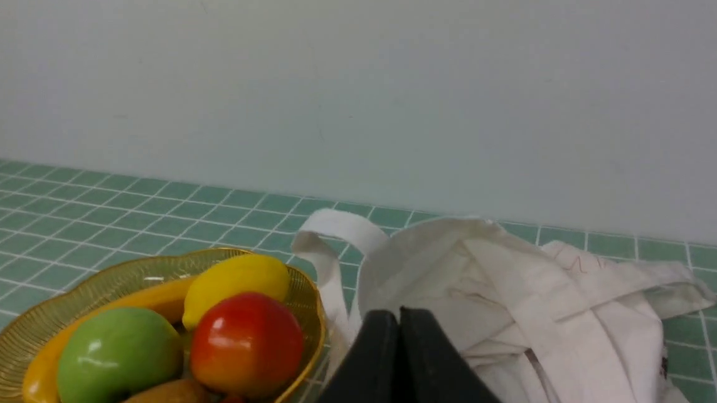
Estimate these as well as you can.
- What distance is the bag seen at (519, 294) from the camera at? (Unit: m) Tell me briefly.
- Looking through the camera, the bag seen at (519, 294) is about 0.452 metres away.
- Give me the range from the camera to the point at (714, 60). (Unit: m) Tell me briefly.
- Seen from the camera, the point at (714, 60) lies at a depth of 0.522 metres.
